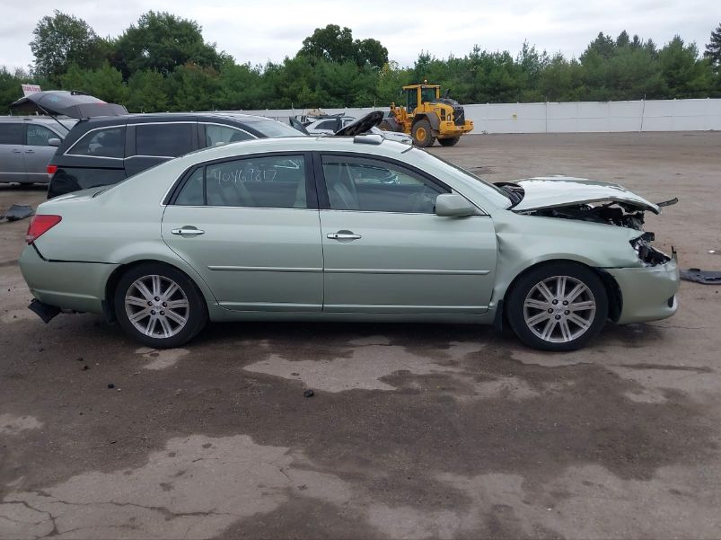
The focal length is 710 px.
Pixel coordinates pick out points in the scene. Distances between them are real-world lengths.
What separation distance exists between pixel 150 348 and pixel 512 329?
2.86 metres

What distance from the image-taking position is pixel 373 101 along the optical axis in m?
55.7

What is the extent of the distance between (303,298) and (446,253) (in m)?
1.11

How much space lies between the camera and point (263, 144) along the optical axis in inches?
218

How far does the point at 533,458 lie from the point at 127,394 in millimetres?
2643

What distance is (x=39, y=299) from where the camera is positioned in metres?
5.64

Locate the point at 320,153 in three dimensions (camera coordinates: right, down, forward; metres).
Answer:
(-0.31, -0.89, 5.38)

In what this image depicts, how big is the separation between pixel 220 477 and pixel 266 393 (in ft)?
3.42

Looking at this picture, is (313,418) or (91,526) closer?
(91,526)

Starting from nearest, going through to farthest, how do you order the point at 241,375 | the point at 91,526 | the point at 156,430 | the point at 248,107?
the point at 91,526, the point at 156,430, the point at 241,375, the point at 248,107

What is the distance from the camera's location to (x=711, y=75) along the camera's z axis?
5410 centimetres

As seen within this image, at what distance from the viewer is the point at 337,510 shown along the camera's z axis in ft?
10.9

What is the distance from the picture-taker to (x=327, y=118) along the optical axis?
29220 millimetres

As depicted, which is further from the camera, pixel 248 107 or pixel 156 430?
pixel 248 107

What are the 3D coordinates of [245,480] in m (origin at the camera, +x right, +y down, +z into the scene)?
(-0.59, 1.07, 3.61)

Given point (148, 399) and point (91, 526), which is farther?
point (148, 399)

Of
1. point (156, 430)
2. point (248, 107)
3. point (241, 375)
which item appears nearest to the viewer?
point (156, 430)

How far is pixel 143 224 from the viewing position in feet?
17.5

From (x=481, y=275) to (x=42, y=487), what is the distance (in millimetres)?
3100

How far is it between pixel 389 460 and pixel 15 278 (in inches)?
234

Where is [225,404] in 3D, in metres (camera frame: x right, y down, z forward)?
(-0.85, 0.85, 4.50)

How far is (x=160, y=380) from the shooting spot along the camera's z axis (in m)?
4.92

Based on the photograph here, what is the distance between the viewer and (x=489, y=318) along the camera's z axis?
525 centimetres
